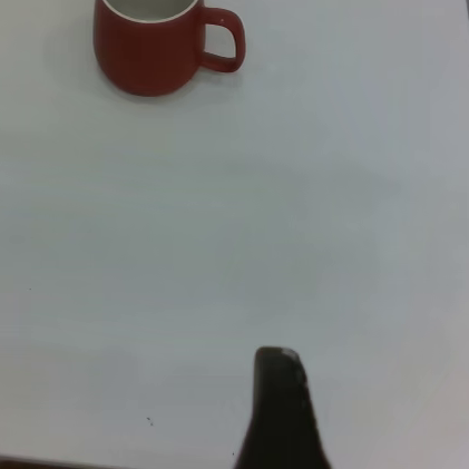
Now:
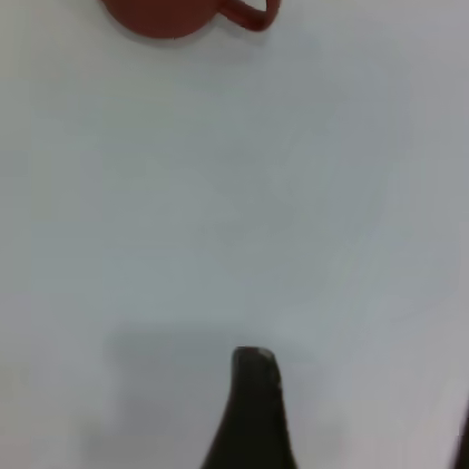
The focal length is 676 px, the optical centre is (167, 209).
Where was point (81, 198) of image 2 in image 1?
[118, 222]
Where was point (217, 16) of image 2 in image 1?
[199, 70]
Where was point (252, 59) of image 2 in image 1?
[233, 97]
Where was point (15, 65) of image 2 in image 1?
[43, 135]
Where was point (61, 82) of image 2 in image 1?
[83, 141]
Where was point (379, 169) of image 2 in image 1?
[360, 156]
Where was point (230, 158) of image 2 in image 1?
[234, 170]
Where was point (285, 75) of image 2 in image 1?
[263, 102]
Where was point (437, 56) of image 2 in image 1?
[379, 68]
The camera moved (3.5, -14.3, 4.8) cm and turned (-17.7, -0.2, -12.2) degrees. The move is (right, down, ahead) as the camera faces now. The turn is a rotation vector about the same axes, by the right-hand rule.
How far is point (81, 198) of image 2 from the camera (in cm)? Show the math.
Match in image 1: (118, 222)
Lens distortion: small
Corrected for the turn = (118, 222) rotated by (17.7, 0.2, 12.2) degrees = (139, -2)
Disparity in y = -2 − 198 = -200 px
Pixels from centre = -2 − 209 = -211 px
Depth = (focal length × move down − pixels from centre × move ahead) ÷ disparity = (676 × (-14.3) − (-211) × 4.8) ÷ (-200) = (-9666.8 − (-1012.8)) ÷ (-200) = -8654 ÷ (-200) = 43.3 cm
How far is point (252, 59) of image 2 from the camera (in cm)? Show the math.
Match in image 1: (233, 97)
Lens distortion: small
Corrected for the turn = (233, 97) rotated by (17.7, 0.2, 12.2) degrees = (291, -116)
Disparity in y = -116 − 59 = -175 px
Pixels from centre = -116 − 209 = -325 px
Depth = (focal length × move down − pixels from centre × move ahead) ÷ disparity = (676 × (-14.3) − (-325) × 4.8) ÷ (-175) = (-9666.8 − (-1560)) ÷ (-175) = -8106.8 ÷ (-175) = 46.3 cm
